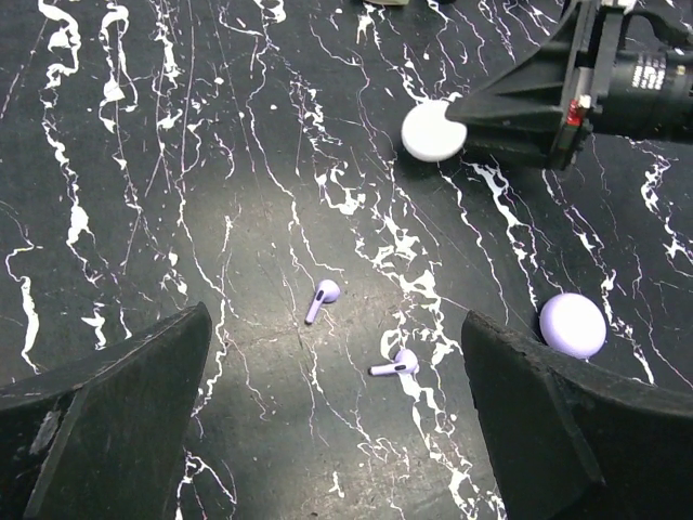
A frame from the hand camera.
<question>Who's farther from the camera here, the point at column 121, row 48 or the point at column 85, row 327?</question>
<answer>point at column 121, row 48</answer>
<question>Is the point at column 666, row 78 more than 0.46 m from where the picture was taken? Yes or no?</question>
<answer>No.</answer>
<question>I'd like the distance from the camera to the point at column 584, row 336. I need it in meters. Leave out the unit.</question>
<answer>0.307</answer>
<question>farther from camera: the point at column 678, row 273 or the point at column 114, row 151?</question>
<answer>point at column 678, row 273</answer>
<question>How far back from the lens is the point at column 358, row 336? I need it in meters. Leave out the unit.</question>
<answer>0.299</answer>
